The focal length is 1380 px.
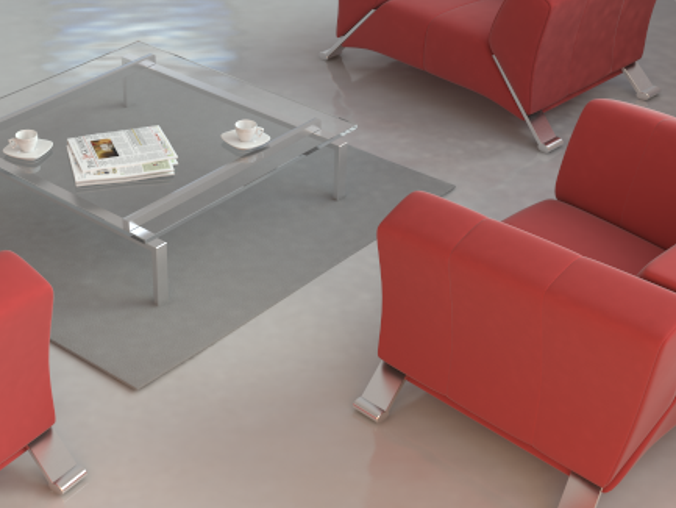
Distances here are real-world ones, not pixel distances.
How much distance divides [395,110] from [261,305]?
5.22ft

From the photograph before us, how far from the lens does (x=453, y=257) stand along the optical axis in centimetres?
371

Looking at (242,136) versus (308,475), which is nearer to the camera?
(308,475)

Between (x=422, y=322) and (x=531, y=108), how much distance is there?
1.85 m

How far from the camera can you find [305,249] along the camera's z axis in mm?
4917

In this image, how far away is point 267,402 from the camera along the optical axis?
13.7 feet

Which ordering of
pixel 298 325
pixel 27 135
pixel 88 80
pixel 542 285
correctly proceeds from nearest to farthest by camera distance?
pixel 542 285 → pixel 298 325 → pixel 27 135 → pixel 88 80

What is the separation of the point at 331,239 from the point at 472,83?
111 centimetres

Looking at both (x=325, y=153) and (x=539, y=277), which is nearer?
(x=539, y=277)

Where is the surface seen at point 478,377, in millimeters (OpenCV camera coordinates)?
(389, 342, 3888)

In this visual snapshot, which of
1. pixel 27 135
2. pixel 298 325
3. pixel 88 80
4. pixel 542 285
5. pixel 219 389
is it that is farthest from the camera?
pixel 88 80

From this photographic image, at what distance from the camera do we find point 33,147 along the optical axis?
4.84 meters

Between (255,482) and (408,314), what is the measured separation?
64 cm

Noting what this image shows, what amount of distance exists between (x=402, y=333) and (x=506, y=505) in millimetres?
573

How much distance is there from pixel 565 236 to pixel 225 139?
4.36 feet

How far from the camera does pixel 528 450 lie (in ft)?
12.7

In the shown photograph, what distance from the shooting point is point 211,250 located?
488cm

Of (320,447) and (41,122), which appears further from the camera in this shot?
(41,122)

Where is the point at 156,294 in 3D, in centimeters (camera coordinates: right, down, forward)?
(-60, 13, 455)

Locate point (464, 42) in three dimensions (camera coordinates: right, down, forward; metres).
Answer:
(0.51, -0.86, 5.64)

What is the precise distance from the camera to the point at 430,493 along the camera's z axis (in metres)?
3.87

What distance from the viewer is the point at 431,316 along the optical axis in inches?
154

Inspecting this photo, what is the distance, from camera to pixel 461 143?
5655mm
